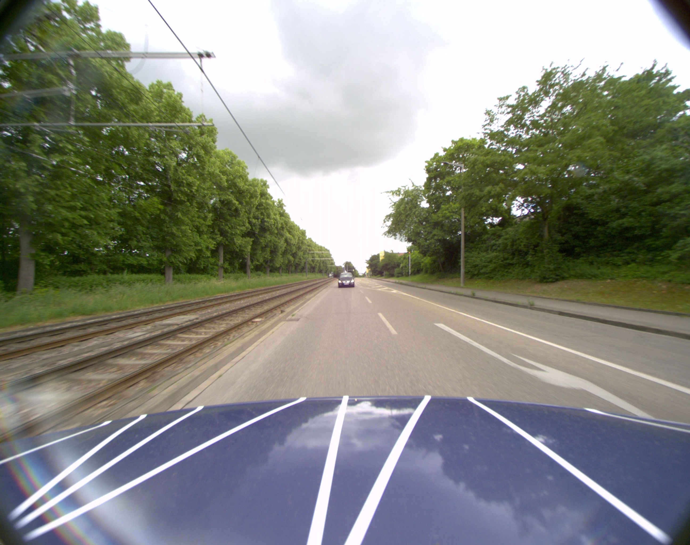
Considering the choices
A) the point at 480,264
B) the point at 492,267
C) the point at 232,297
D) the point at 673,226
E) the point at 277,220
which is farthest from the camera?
the point at 277,220

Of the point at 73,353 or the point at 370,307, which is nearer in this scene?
the point at 73,353

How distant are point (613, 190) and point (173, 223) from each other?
27.3 metres

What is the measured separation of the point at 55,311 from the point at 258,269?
3405 cm

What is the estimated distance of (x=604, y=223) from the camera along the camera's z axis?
1250 cm

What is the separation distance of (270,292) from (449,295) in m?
14.9

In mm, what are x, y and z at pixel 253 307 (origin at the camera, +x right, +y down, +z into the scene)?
(-4834, 1668, 12582)

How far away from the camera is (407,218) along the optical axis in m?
28.0

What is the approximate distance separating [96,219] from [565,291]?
80.3 ft

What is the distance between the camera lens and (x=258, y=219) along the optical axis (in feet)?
108

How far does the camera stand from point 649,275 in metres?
10.4

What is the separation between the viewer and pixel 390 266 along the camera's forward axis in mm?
58024

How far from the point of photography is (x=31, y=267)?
10259 mm

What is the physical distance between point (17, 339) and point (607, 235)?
77.0ft

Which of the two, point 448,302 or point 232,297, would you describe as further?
point 232,297

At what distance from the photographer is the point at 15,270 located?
39.0 feet

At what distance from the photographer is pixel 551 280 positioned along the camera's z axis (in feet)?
46.2

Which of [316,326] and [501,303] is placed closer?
[316,326]

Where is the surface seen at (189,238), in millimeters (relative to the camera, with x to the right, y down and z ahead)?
(-12043, -2790, 18640)

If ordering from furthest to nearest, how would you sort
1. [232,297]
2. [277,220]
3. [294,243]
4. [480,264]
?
[294,243] > [277,220] > [480,264] > [232,297]

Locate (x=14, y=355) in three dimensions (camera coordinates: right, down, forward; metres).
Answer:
(-7.93, 1.92, 5.79)

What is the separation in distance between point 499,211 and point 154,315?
26683 millimetres

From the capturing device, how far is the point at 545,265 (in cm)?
1485
